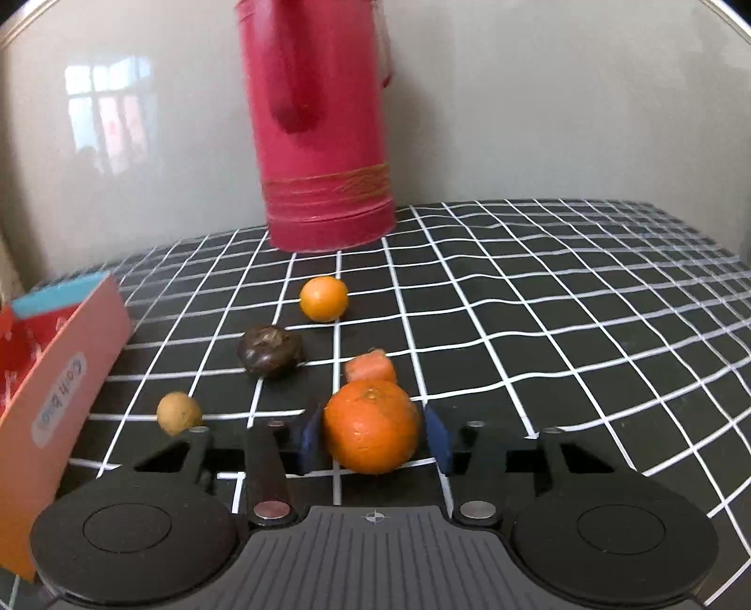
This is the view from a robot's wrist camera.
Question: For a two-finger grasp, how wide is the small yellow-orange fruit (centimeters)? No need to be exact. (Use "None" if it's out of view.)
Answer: 3 cm

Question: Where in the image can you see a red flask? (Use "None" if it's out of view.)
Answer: <324, 141>

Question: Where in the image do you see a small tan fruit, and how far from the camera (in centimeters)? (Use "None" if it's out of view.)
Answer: <179, 413>, 16 cm

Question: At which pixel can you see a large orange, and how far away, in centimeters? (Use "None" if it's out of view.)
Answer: <372, 426>, 13 cm

